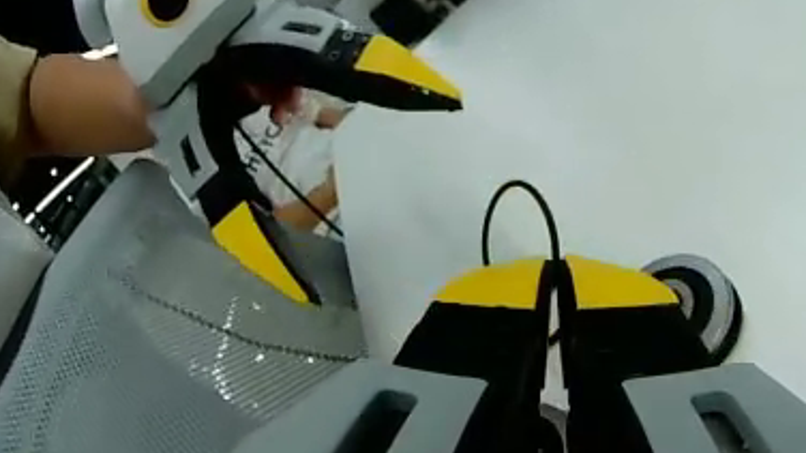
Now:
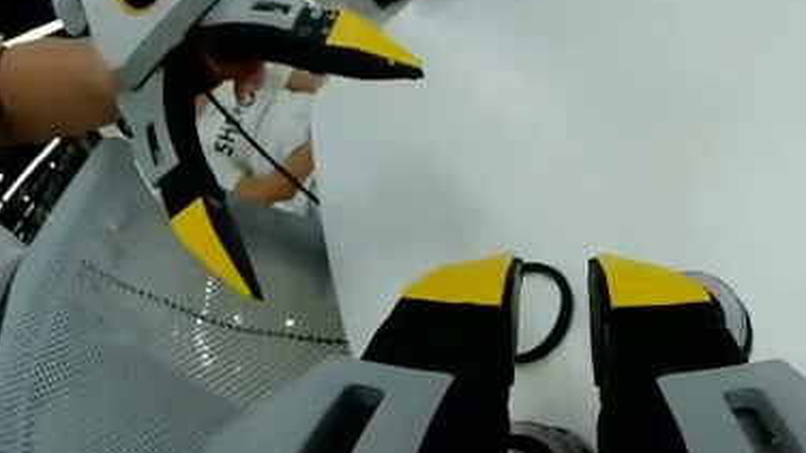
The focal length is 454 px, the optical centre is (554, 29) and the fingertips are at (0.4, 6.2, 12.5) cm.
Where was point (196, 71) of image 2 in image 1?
[230, 89]
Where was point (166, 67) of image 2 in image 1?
[198, 82]
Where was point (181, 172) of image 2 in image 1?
[222, 179]
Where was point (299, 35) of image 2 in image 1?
[328, 59]
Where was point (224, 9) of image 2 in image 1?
[255, 27]
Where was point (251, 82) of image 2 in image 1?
[285, 109]
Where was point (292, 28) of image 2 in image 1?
[322, 52]
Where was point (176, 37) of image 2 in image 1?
[207, 53]
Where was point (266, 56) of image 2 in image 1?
[298, 81]
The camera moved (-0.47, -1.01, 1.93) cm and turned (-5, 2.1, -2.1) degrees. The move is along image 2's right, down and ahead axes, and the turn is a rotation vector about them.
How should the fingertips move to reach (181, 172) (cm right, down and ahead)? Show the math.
Same point in image 1: (222, 179)
Lens distortion: too large to triangulate
Estimated depth ≈ 13.6 cm
Right of the camera ≈ -15.8 cm
Down from the camera ≈ 6.0 cm
From the fingertips = (right, down, depth) - fingertips = (-15.8, 6.0, 13.6) - (0.4, 6.2, 12.5) = (-16.2, -0.2, 1.1) cm
Between the fingers? no
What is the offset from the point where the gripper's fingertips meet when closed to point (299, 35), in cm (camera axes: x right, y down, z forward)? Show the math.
Same point in image 1: (328, 59)
Lens distortion: significant, but it mostly cancels in the depth
Corrected for the turn = (328, 59) rotated by (5, -2.1, 2.1) degrees = (307, 11)
Parallax in y = 11 - 35 = -24 px
Pixels from centre = 11 - 29 = -18 px
Depth = (focal length × move down - pixels from centre × move ahead) / parallax = (454 × (-1.01) - (-18) × 1.93) / (-24) = (-458.54 - (-34.74)) / (-24) = -423.8 / (-24) = 17.7 cm
Right of the camera ≈ -11.2 cm
Down from the camera ≈ 0.3 cm
From the fingertips = (right, down, depth) - fingertips = (-11.2, 0.3, 17.7) - (0.4, 6.2, 12.5) = (-11.6, -5.9, 5.2) cm
Between the fingers? no
